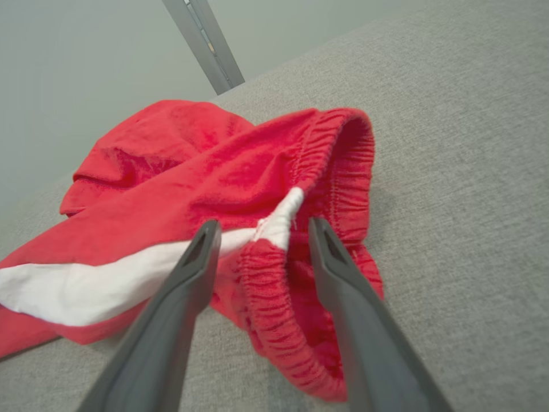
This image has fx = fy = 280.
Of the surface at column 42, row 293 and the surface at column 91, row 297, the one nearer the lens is the surface at column 91, row 297.
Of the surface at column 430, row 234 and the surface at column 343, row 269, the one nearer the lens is the surface at column 343, row 269.
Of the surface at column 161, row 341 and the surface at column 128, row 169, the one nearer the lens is the surface at column 161, row 341.
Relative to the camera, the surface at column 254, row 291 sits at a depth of 4 inches.
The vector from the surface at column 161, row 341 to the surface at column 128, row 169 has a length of 7 inches.
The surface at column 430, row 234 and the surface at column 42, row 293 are 9 inches apart.
